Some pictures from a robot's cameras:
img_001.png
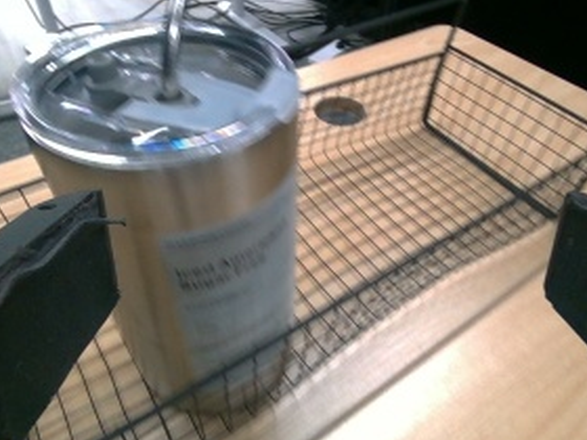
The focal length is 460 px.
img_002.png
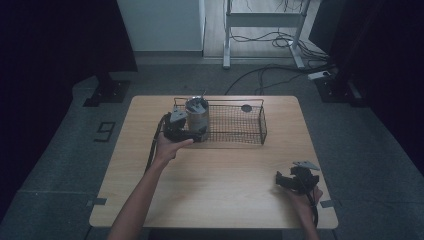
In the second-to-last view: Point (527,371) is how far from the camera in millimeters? 264 millimetres
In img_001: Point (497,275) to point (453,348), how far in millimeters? 71 millimetres
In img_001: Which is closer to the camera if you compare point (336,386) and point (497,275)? point (336,386)
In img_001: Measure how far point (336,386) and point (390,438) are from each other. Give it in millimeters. 39 millimetres
